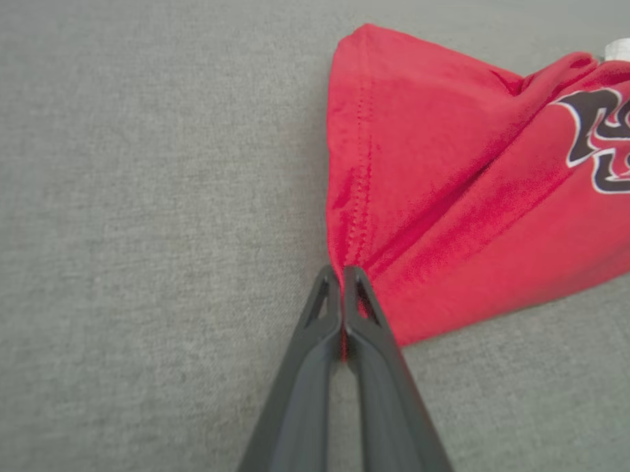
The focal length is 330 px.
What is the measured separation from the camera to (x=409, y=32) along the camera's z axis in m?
0.247

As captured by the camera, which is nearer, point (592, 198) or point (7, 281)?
point (7, 281)

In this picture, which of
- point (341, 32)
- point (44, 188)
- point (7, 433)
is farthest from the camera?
point (341, 32)

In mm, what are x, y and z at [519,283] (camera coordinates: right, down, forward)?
(80, 18, 121)

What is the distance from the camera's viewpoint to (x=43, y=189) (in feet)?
0.433

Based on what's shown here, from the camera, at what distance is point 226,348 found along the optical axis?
0.350 ft

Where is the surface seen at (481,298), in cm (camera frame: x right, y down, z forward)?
(6.2, 2.3, 11.8)

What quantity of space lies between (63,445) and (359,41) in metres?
0.220

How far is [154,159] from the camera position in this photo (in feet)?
0.474

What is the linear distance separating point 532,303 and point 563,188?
5.9 cm

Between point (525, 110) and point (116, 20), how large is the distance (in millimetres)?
240

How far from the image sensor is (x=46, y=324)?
106 millimetres

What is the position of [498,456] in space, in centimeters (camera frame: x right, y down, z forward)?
(6.0, 7.2, 9.9)

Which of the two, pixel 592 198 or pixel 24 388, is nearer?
pixel 24 388

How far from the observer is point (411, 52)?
0.195m

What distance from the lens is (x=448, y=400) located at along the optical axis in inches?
4.14

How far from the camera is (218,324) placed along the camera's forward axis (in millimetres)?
110

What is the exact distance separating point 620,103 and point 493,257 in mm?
139

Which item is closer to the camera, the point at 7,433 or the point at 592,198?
the point at 7,433

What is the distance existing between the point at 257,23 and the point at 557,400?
263mm

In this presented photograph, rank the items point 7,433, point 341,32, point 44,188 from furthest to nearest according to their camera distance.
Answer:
point 341,32 > point 44,188 > point 7,433

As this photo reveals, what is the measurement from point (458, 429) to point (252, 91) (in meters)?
0.175

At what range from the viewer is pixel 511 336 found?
4.68 inches
